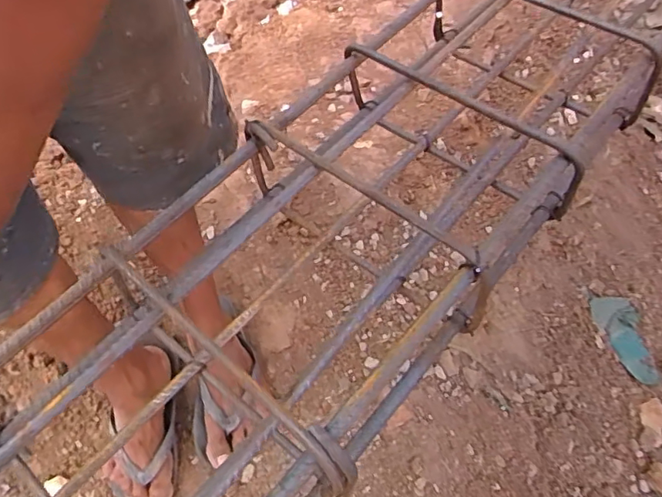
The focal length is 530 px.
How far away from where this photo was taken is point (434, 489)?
2.445 feet

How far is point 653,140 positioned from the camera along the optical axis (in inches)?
47.05

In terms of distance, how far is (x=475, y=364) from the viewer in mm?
863

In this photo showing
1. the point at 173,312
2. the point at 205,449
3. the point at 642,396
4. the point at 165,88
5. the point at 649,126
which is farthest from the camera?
the point at 649,126

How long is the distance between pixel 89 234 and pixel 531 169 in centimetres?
78.8

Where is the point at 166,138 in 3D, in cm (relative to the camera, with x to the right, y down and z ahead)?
(-15.4, -10.3, 49.7)

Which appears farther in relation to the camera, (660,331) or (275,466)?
(660,331)

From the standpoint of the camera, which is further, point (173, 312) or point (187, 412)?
point (187, 412)

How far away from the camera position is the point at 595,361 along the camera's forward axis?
0.992 meters

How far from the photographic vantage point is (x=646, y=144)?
3.882ft

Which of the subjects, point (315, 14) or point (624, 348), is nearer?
point (624, 348)

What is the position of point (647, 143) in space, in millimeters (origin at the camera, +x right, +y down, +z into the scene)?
(703, -232, 1187)

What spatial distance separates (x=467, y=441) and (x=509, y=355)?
19.3 centimetres

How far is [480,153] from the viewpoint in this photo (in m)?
1.019

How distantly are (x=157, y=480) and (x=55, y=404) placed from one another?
0.463 metres

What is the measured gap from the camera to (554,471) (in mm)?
870

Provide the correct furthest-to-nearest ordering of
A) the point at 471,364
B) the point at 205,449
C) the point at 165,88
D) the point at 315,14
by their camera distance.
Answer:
1. the point at 315,14
2. the point at 471,364
3. the point at 205,449
4. the point at 165,88

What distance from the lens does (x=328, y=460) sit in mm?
309

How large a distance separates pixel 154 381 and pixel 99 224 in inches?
11.12

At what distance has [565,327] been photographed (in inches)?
38.67

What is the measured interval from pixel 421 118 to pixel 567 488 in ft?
2.249

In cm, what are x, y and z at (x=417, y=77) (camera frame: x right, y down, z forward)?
(7.7, -15.3, 47.7)

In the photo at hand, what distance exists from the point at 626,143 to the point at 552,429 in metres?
0.641
